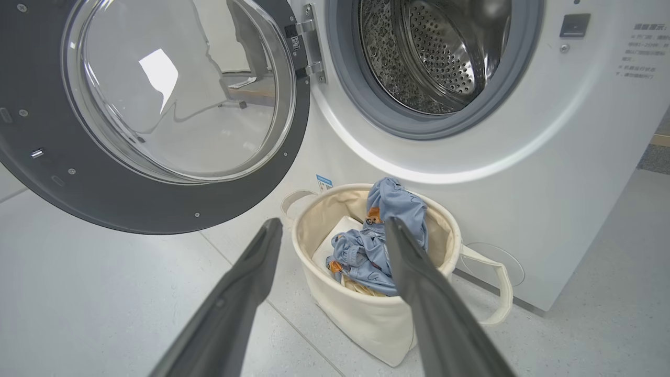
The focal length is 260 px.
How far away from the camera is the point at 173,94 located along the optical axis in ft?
1.205

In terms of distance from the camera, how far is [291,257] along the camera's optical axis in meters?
0.713

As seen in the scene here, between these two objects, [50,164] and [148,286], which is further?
[148,286]

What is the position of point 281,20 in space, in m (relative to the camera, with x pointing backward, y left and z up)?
(-0.433, 0.085, 0.283)

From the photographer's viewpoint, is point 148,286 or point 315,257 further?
point 148,286

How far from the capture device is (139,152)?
351 millimetres

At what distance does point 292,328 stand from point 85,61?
556 millimetres

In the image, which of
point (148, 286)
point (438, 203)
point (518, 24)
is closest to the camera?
point (518, 24)

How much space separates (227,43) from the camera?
393mm

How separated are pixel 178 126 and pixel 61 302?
32.41 inches

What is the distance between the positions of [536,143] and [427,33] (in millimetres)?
481

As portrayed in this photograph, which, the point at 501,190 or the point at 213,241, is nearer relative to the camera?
the point at 501,190

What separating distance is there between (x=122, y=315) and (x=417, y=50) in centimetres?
105.5

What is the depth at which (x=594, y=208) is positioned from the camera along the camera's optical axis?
0.311 m

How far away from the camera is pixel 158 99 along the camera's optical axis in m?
0.355

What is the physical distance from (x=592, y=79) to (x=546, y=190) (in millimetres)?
147

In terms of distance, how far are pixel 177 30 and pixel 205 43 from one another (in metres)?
0.040

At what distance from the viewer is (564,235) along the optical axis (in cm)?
35.6

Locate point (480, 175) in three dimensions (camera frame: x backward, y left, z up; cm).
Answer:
(-40.6, -23.5, 1.9)

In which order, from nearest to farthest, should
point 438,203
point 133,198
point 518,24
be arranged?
1. point 518,24
2. point 133,198
3. point 438,203

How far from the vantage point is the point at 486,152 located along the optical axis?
1.283 feet

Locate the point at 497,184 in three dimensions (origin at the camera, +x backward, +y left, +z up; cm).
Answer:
(-38.9, -25.1, 0.4)

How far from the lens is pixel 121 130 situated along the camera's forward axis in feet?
1.077
